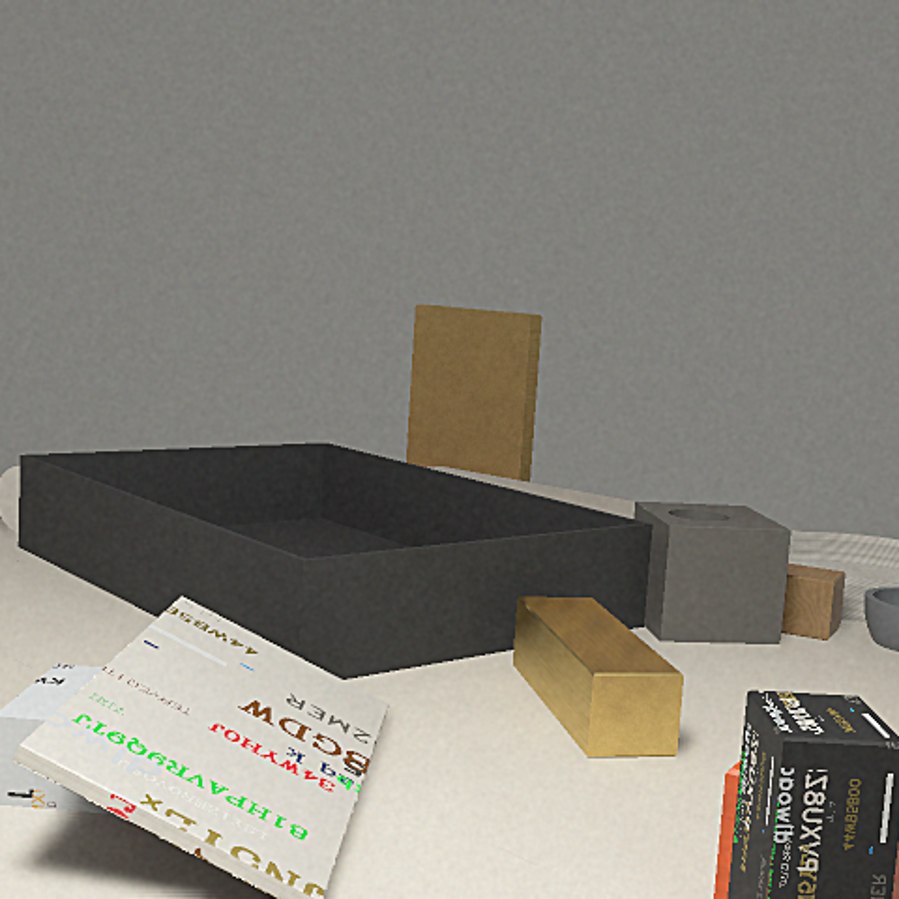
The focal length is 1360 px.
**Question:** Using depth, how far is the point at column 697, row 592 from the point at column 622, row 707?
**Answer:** 18.4 cm

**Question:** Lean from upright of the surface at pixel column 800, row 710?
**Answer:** 90°

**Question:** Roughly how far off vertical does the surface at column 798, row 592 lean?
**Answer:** 0°

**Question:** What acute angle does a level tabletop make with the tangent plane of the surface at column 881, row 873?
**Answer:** 90°

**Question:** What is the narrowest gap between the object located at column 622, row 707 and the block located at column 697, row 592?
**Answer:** 6.6 cm

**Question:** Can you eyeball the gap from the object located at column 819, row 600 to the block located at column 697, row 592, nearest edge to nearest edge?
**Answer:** 0.3 cm

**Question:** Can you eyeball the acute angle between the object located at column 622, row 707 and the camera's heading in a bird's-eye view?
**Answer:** 12°

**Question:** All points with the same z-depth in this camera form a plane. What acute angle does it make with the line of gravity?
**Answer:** 8°

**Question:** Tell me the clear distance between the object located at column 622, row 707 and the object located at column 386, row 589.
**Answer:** 2.0 cm

